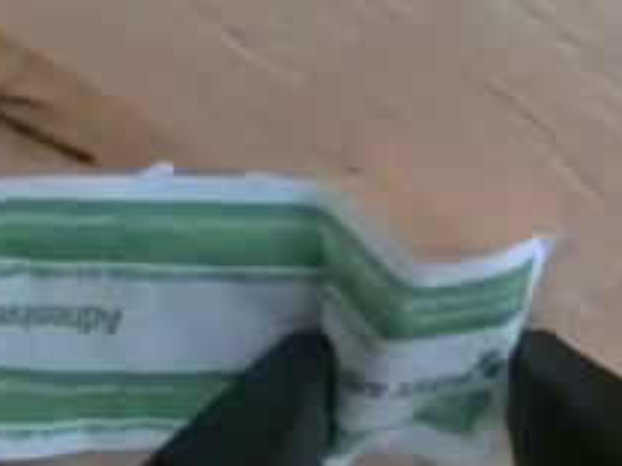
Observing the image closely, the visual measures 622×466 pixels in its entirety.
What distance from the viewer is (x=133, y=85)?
75 mm

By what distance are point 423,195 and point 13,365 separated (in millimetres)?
40

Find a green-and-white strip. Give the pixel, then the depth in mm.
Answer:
[109,339], 88 mm

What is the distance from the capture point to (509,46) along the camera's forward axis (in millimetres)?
76

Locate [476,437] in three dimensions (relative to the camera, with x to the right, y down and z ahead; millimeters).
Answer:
(16, 20, 95)

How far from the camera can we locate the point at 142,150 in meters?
0.078

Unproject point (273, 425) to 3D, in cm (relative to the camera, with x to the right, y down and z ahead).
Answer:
(-0.3, 1.6, 8.0)

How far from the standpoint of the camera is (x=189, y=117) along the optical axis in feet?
0.251

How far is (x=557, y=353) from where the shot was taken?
0.306 feet

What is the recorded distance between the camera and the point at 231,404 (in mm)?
85

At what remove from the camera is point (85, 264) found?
8.4 centimetres

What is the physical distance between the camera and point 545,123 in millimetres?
78

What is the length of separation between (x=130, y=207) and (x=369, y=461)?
0.115 feet

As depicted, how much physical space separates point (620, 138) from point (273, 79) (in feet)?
0.095
